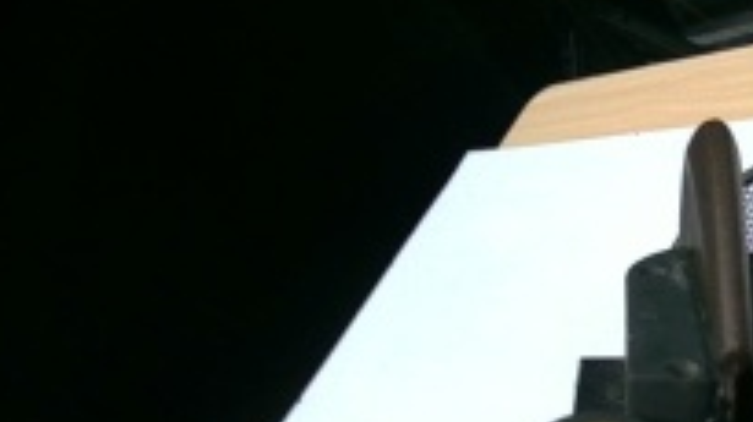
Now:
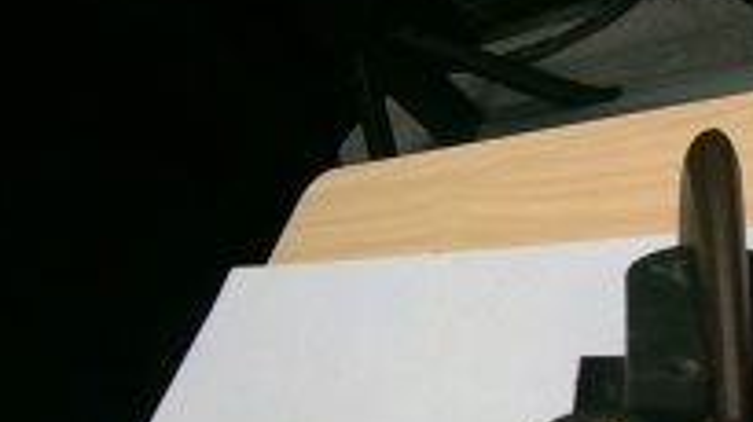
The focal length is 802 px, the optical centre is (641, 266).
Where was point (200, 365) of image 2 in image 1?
[439, 218]
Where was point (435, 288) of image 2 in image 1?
[632, 157]
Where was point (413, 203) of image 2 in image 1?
[619, 106]
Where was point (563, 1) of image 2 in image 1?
out of view
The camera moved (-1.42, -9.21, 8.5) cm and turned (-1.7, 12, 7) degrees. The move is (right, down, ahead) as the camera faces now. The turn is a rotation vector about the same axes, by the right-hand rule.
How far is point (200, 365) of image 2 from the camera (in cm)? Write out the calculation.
Match in image 1: (439, 218)
Lens distortion: small
Without the rotation = (439, 218) rotated by (1.7, -12, -7) degrees = (241, 227)
Shift in y = 227 - 365 = -138 px
Pixels from centre = 227 - 266 = -39 px
Depth = (focal length × move down - pixels from centre × move ahead) / shift = (802 × (-9.21) - (-39) × 8.5) / (-138) = (-7386.42 - (-331.5)) / (-138) = -7054.92 / (-138) = 51.1 cm
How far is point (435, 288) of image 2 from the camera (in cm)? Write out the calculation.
Match in image 1: (632, 157)
Lens distortion: small
Without the rotation = (632, 157) rotated by (1.7, -12, -7) degrees = (446, 142)
Shift in y = 142 - 288 = -146 px
Pixels from centre = 142 - 266 = -124 px
Depth = (focal length × move down - pixels from centre × move ahead) / shift = (802 × (-9.21) - (-124) × 8.5) / (-146) = (-7386.42 - (-1054)) / (-146) = -6332.42 / (-146) = 43.4 cm
